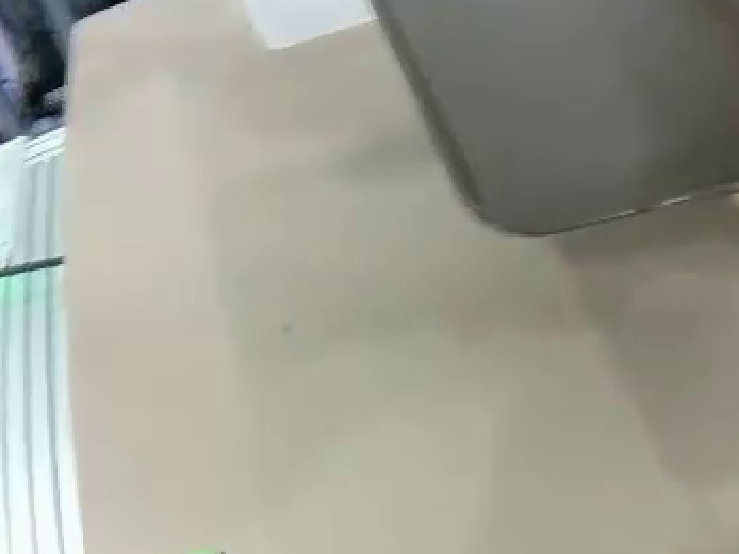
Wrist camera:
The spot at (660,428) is 0.0 in above the table.
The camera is 18.3 in above the table.
